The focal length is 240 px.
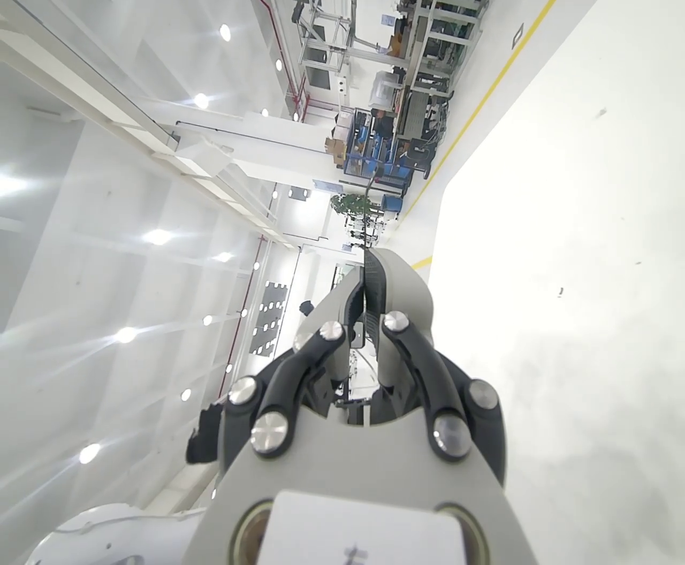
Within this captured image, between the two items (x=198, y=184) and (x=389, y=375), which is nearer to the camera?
(x=389, y=375)

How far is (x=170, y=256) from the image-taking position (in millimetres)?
4914

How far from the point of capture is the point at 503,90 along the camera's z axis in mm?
1933

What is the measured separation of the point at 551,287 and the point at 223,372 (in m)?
8.247

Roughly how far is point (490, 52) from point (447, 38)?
35.13 inches

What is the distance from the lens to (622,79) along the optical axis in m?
0.248

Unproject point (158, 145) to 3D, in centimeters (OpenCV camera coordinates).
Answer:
(-351.8, -204.8, 410.1)

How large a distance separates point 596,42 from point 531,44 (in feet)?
6.849

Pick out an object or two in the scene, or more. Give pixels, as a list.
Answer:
- zip tie (367, 229)

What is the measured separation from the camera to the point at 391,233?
5.960 meters

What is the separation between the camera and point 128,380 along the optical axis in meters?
4.254

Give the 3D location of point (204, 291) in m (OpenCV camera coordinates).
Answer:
(-3.889, 0.660, 5.840)

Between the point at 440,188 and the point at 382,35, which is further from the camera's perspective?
the point at 382,35

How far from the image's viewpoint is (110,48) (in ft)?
10.585

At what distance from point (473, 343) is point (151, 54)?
6113 mm

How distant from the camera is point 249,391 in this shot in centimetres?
6.8

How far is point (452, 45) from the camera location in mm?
3148

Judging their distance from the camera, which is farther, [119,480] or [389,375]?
[119,480]
